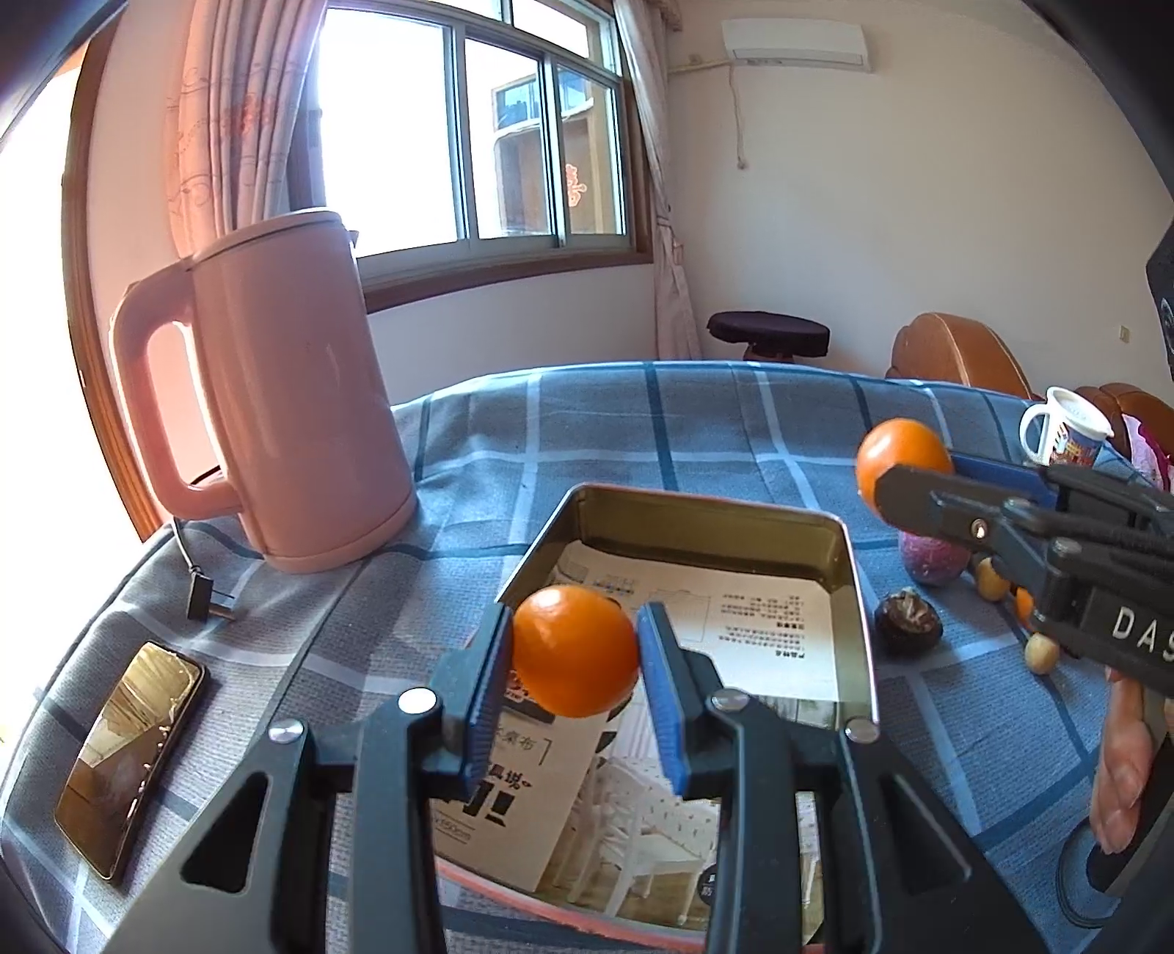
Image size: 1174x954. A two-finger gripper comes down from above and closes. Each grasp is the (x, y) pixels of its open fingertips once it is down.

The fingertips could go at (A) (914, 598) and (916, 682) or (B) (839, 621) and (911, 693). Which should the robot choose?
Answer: A

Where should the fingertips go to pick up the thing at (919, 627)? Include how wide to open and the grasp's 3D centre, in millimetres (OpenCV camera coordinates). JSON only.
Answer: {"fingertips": [[894, 587], [915, 683]], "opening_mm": 70, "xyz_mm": [174, 68, 181]}

